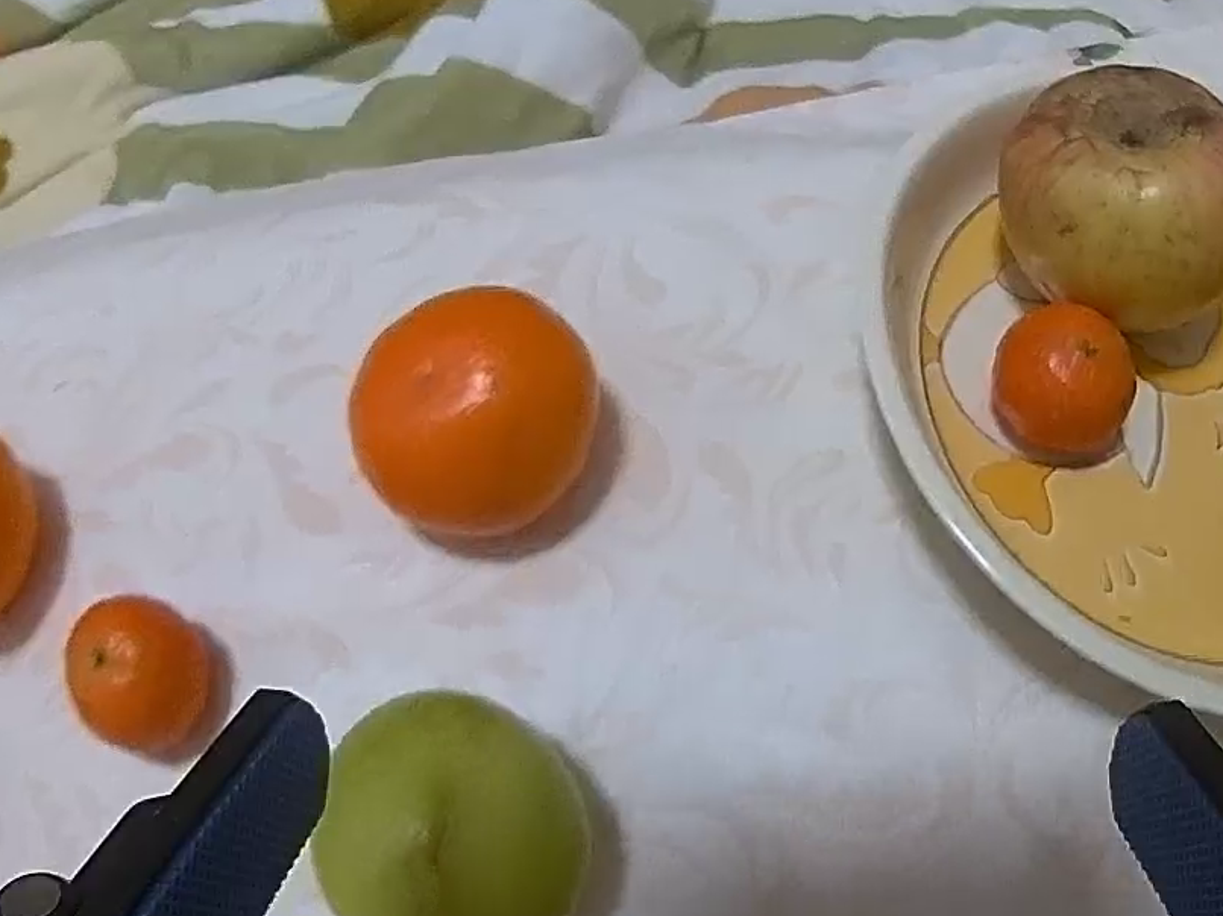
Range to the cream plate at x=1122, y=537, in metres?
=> 0.217 m
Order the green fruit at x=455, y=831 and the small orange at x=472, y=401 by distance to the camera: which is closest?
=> The green fruit
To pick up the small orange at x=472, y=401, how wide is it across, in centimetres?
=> 5.7 cm
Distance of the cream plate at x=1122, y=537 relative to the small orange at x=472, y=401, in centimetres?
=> 15.7 cm
